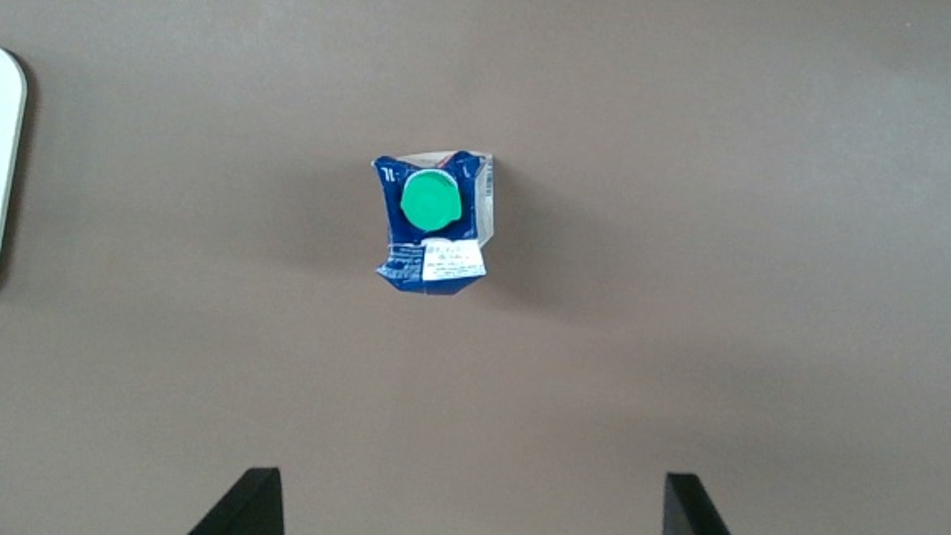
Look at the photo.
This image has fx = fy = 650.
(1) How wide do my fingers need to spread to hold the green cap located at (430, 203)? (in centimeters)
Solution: Approximately 3.3 cm
